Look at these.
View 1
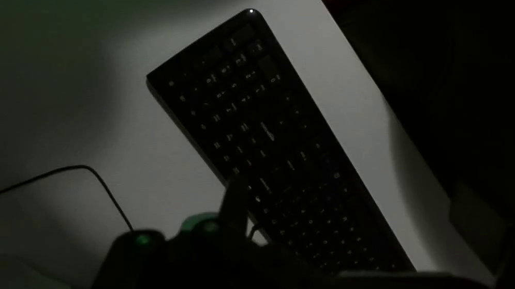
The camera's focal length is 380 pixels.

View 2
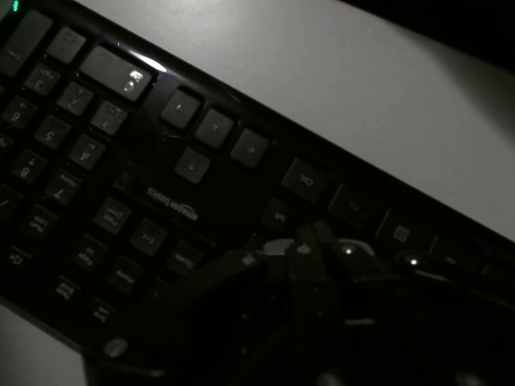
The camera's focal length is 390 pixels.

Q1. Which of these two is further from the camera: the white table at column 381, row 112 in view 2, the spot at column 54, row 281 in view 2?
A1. The white table at column 381, row 112 in view 2

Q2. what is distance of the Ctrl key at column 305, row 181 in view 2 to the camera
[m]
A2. About 0.18 m

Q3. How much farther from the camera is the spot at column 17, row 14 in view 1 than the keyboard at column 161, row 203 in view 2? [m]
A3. 0.22 m

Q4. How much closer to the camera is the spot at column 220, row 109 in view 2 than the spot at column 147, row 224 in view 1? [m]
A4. 0.30 m

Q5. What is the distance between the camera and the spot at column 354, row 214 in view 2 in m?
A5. About 0.18 m

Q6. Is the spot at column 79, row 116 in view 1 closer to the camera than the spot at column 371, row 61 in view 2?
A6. No

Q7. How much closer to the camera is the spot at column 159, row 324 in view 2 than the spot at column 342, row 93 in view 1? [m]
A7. 0.34 m

